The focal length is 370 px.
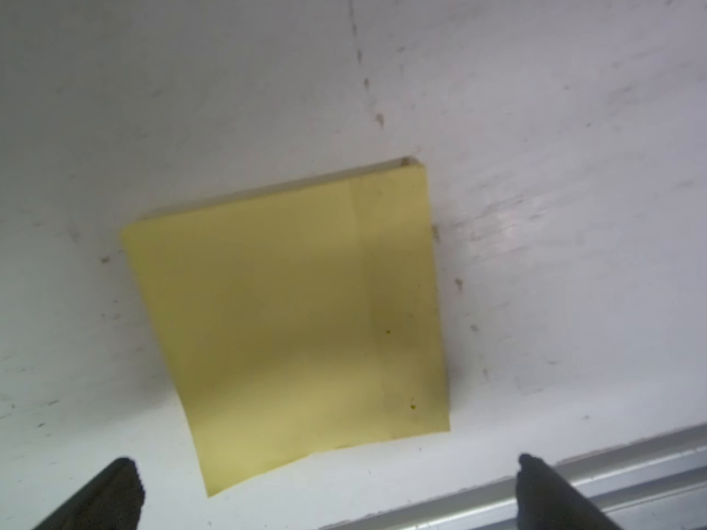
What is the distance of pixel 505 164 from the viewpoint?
0.094 meters

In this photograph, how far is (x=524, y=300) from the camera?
0.355ft

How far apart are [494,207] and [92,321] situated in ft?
0.383

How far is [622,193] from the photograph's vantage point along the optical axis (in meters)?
0.098

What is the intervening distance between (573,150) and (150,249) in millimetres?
109

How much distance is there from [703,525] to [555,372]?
0.092 m

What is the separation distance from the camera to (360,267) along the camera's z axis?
10.0 cm

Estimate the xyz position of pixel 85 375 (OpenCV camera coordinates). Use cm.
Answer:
(-8.3, 3.2, 11.1)

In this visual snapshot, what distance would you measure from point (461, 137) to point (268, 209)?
0.050 metres

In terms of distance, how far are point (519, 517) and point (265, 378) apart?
7.6cm

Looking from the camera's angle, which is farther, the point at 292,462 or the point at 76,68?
the point at 292,462

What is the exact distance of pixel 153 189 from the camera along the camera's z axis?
93 millimetres

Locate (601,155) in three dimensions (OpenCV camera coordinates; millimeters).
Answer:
(61, -25, 94)

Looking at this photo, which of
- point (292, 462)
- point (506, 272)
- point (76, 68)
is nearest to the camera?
point (76, 68)

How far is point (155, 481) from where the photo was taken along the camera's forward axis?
12.7 cm

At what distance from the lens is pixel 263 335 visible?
0.352 ft

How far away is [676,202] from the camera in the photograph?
9.9 cm

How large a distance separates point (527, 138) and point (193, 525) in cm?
16.3

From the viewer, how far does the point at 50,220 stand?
0.094 meters

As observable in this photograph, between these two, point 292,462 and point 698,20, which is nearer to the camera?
point 698,20

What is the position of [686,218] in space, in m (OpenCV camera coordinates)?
(0.086, -0.011, 0.100)

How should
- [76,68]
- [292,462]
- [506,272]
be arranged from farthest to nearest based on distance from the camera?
[292,462] > [506,272] > [76,68]

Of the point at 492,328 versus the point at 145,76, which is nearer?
the point at 145,76
